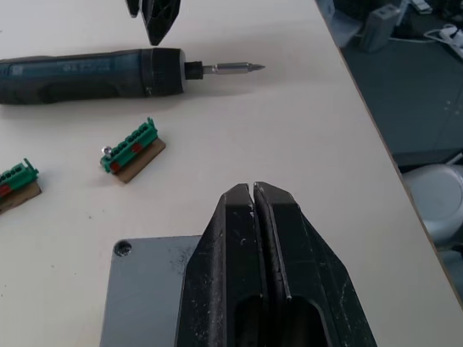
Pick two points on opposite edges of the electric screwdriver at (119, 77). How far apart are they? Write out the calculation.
True size ≈ 3.4 cm
Edge pixels: (117, 52), (121, 97)
Size in pixels = √((121 - 117)² + (97 - 52)²) = 45 px
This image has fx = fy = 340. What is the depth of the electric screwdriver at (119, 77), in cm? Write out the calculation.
Depth = focal length × true size / size in pixels = 340 × 3.4 / 45 = 25.7 cm
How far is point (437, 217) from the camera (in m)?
0.334
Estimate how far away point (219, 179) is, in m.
0.231
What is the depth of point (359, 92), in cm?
27.8
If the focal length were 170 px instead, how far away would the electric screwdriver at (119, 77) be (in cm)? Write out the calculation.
Depth = focal length × true size / size in pixels = 170 × 3.4 / 45 = 12.8 cm
